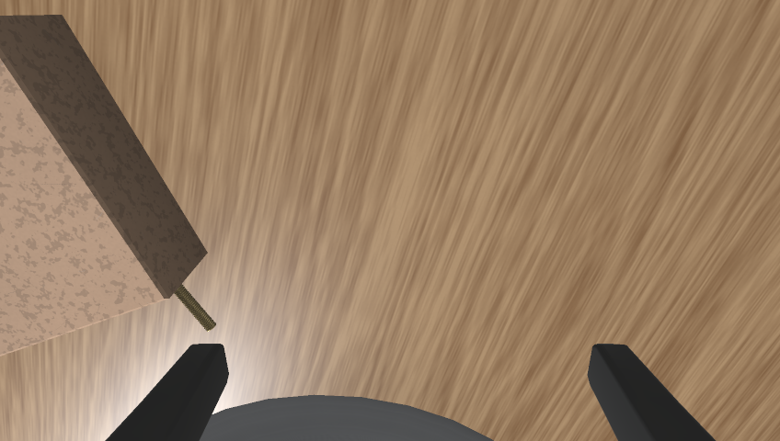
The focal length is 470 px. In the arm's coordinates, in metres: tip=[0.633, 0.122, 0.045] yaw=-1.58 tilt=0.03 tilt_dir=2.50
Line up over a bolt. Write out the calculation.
Bolt: at (195, 308)
Going straight down, the gripper lands at: (407, 251)
Error right in the image ≈ -0.071 m
Error up in the image ≈ -0.020 m
Image right, in the arm's axes = (cos(yaw), sin(yaw)) = (cos(-1.58), sin(-1.58)) = (-0.009, -1.000)
Image up, in the arm's axes = (-sin(yaw), cos(yaw)) = (1.000, -0.009)
Move = error right × image right + error up × image up = -0.071 × (-0.009, -1.000) + (-0.020) × (1.000, -0.009) = (-0.019, 0.071) m
New position = tip + move = (0.633, 0.122) + (-0.019, 0.071) = (0.614, 0.193) m
Length of the move = √((-0.019)² + 0.071²) = 0.073 m
Lined up before the move (within 0.02 m)? 0.073 ≥ 0.02, so no
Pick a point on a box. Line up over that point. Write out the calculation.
Box: at (75, 195)
Going straight down, the gripper lands at: (407, 251)
Error right in the image ≈ -0.081 m
Error up in the image ≈ 0.030 m
Image right, in the arm's axes = (cos(yaw), sin(yaw)) = (cos(-1.58), sin(-1.58)) = (-0.009, -1.000)
Image up, in the arm's axes = (-sin(yaw), cos(yaw)) = (1.000, -0.009)
Move = error right × image right + error up × image up = -0.081 × (-0.009, -1.000) + 0.030 × (1.000, -0.009) = (0.031, 0.081) m
New position = tip + move = (0.633, 0.122) + (0.031, 0.081) = (0.664, 0.203) m
Length of the move = √(0.031² + 0.081²) = 0.087 m
Lined up before the move (within 0.02 m)? 0.087 ≥ 0.02, so no
